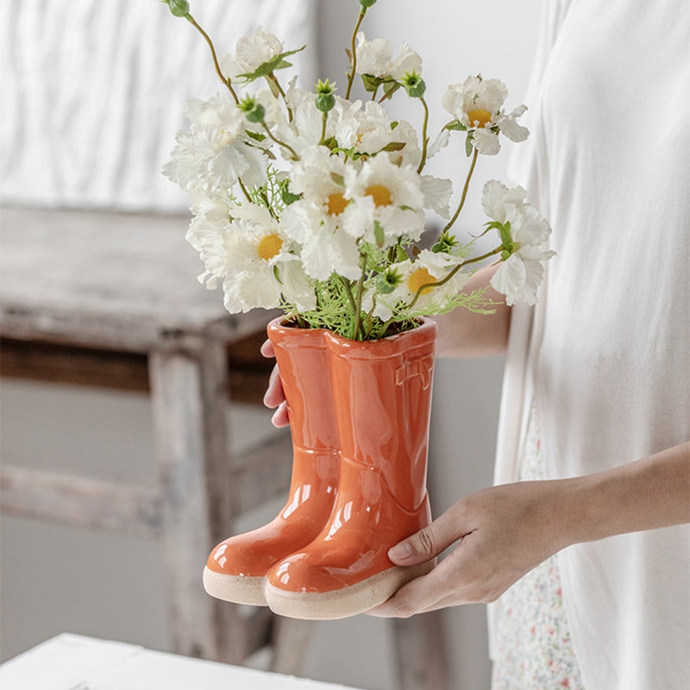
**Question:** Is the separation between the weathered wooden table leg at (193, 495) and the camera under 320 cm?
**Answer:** Yep.

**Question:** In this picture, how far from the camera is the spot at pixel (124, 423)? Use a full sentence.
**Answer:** Measured from the camera, the spot at pixel (124, 423) is 238 cm away.

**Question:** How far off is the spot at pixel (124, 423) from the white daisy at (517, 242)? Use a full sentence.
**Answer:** From the white daisy at (517, 242) to the spot at pixel (124, 423) it is 150 cm.

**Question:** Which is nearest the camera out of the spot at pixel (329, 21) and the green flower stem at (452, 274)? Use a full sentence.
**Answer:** Of the spot at pixel (329, 21) and the green flower stem at (452, 274), the lower depth value goes to the green flower stem at (452, 274).

